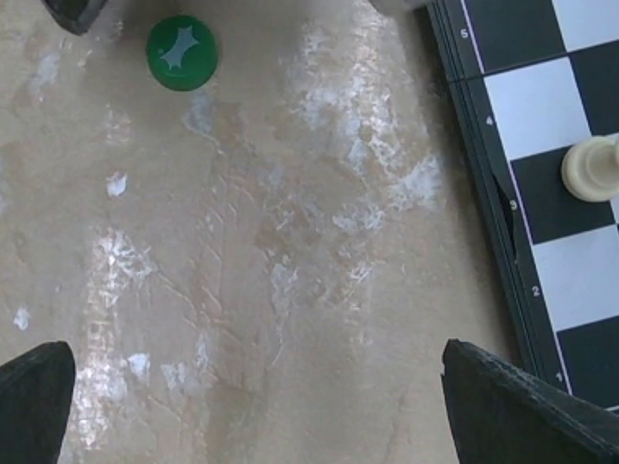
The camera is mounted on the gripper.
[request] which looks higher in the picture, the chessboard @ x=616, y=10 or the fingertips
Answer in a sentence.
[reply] The chessboard @ x=616, y=10 is higher in the picture.
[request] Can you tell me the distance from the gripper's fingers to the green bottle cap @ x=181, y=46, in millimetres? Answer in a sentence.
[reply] The fingertips are 167 millimetres from the green bottle cap @ x=181, y=46.
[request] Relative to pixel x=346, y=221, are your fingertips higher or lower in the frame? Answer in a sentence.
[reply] In the frame, the fingertips appear lower than pixel x=346, y=221.
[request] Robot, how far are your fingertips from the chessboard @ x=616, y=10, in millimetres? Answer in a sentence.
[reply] It's 223 millimetres.
